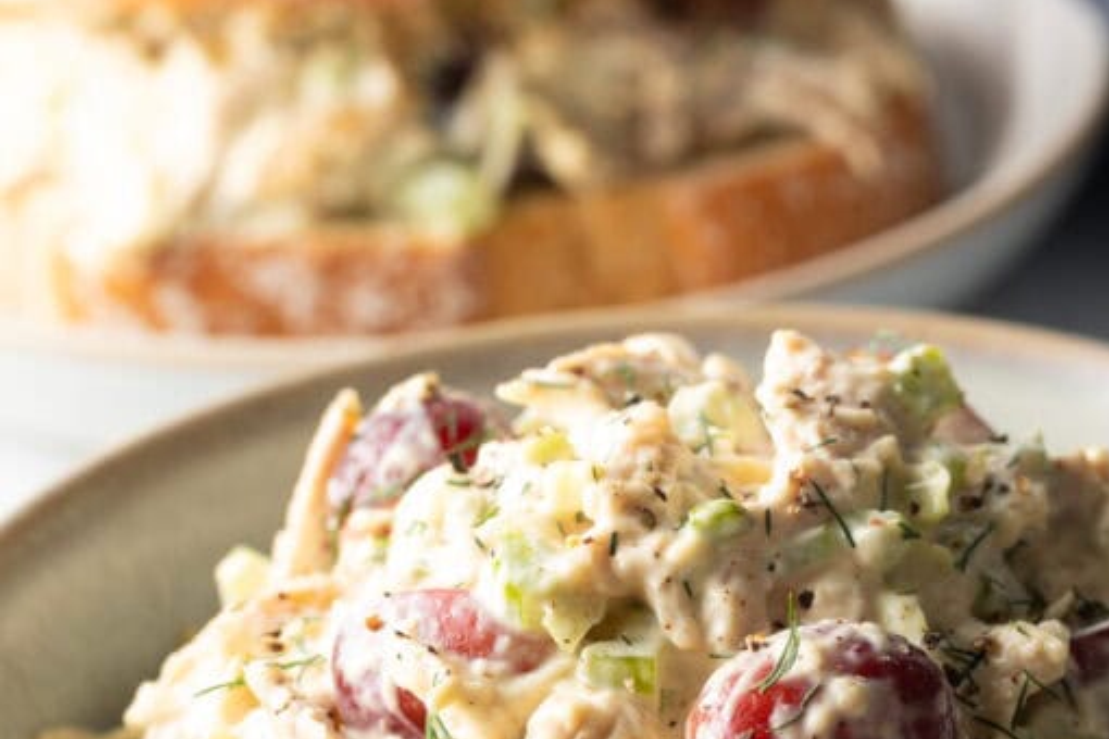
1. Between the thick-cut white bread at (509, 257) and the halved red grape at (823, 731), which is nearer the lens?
the halved red grape
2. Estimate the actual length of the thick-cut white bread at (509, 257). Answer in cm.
12.8 cm
